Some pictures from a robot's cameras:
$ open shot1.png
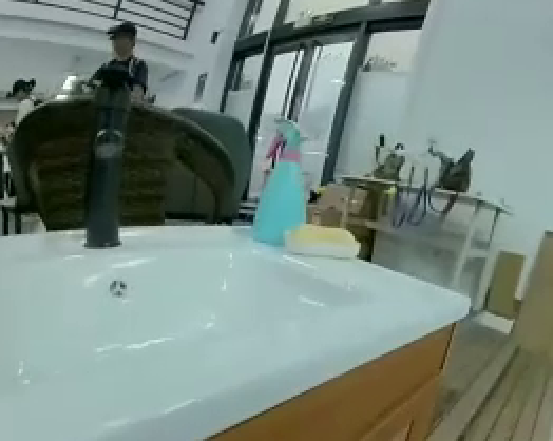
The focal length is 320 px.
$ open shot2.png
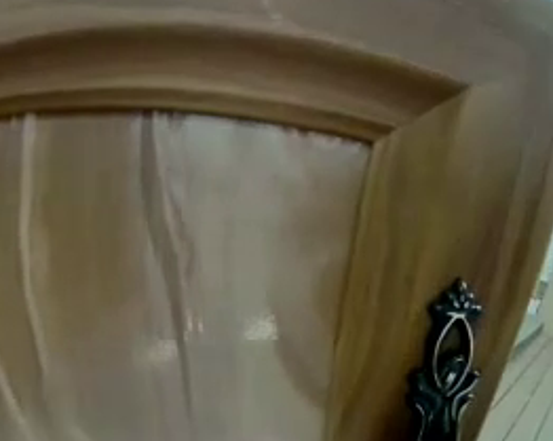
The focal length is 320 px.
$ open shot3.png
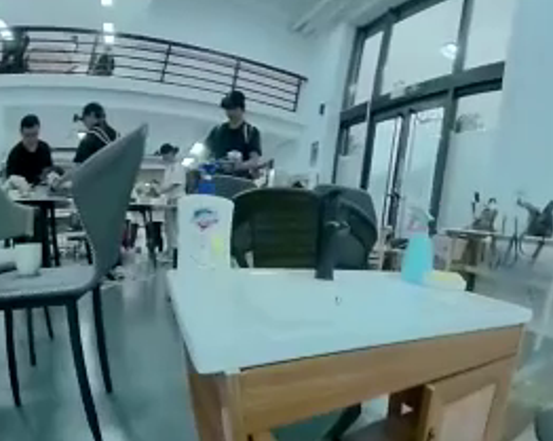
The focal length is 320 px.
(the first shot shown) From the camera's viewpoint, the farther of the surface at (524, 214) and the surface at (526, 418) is the surface at (524, 214).
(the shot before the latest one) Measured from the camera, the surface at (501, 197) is 0.07m away.
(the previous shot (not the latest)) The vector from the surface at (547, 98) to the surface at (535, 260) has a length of 0.05m.
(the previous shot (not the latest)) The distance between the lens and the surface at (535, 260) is 0.07m.
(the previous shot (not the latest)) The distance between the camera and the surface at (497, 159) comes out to 0.07m.
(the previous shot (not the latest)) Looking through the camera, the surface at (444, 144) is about 0.08m away.
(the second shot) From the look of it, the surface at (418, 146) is 0.08m from the camera.
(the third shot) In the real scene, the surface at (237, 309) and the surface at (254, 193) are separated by 0.62m, point to point.
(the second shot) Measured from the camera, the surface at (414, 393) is 0.08m away.
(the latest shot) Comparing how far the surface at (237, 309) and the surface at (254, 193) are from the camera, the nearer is the surface at (237, 309).
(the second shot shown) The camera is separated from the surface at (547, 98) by 0.07m.
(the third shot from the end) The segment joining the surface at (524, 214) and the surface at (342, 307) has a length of 2.29m.
